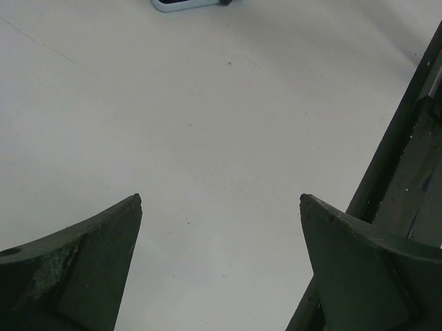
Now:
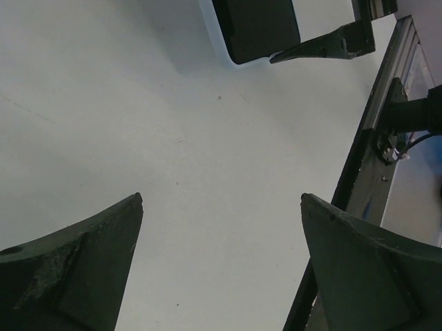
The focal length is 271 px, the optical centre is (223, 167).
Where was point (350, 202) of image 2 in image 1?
[398, 171]
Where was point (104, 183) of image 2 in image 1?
[131, 118]
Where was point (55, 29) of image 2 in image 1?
[105, 23]
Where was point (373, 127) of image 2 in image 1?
[429, 94]
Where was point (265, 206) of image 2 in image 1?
[280, 156]
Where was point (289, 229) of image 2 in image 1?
[312, 183]
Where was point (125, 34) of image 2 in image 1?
[151, 23]
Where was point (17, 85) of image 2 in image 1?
[80, 55]
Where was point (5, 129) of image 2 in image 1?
[71, 81]
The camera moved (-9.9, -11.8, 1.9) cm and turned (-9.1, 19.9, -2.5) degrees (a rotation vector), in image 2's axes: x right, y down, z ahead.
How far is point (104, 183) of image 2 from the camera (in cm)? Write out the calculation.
Same point in image 1: (131, 118)
Lens distortion: small
With the camera's turn undone = (131, 118) rotated by (9.1, -19.9, 2.5) degrees = (1, 48)
Disparity in y = 48 − 183 = -135 px
Pixels from centre = 48 − 167 = -119 px
Depth = (focal length × move down − pixels from centre × move ahead) / disparity = (271 × (-11.8) − (-119) × 1.9) / (-135) = (-3197.8 − (-226.1)) / (-135) = -2971.7 / (-135) = 22.0 cm
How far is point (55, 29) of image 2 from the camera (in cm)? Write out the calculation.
Same point in image 1: (105, 23)
Lens distortion: small
With the camera's turn undone = (105, 23) rotated by (9.1, -19.9, 2.5) degrees = (-51, -101)
Disparity in y = -101 − 29 = -130 px
Pixels from centre = -101 − 167 = -268 px
Depth = (focal length × move down − pixels from centre × move ahead) / disparity = (271 × (-11.8) − (-268) × 1.9) / (-130) = (-3197.8 − (-509.2)) / (-130) = -2688.6 / (-130) = 20.7 cm
